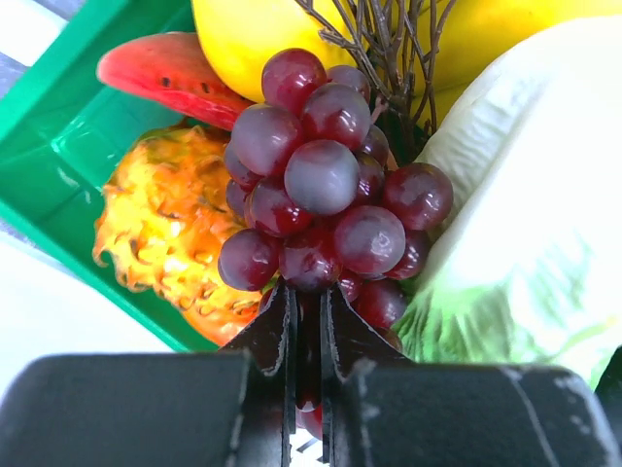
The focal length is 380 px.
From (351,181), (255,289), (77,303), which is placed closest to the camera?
(351,181)

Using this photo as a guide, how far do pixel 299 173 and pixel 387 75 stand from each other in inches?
2.74

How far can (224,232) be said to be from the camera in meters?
0.17

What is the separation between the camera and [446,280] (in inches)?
4.87

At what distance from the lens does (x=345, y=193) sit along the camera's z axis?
11.0 cm

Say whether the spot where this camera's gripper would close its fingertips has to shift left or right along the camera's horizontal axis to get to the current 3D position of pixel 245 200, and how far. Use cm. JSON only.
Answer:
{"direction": "left", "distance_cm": 2.5}

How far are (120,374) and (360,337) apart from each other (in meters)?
0.06

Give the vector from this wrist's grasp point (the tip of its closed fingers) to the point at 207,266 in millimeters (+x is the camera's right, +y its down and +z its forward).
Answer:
(-48, -4, 25)

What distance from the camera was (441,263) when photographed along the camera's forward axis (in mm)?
123

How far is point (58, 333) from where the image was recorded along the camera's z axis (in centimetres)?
35.7

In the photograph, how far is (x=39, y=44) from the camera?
20.5 cm

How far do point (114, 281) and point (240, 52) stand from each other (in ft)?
0.56

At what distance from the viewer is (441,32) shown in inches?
5.54

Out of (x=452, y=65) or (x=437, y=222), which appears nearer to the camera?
(x=437, y=222)

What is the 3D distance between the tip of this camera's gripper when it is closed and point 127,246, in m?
0.09

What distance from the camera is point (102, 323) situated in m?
0.36

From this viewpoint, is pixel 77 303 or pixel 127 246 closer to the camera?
pixel 127 246

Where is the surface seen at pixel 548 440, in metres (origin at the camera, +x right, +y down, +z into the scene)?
(0.018, 0.016, 0.029)

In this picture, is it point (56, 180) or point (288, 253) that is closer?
point (288, 253)

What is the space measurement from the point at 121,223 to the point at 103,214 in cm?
1.5

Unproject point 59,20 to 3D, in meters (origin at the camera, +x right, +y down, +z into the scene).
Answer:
(-0.145, -0.121, 0.213)

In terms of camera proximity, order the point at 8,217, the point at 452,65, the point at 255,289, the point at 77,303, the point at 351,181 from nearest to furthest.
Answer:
1. the point at 351,181
2. the point at 255,289
3. the point at 452,65
4. the point at 8,217
5. the point at 77,303

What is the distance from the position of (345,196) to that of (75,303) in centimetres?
34.4

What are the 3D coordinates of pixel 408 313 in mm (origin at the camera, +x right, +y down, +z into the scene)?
(33, 28, 136)

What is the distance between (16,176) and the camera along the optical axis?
0.743 feet

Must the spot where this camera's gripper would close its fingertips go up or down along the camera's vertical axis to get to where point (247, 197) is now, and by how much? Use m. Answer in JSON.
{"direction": "up", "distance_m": 0.032}

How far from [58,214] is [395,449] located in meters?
0.27
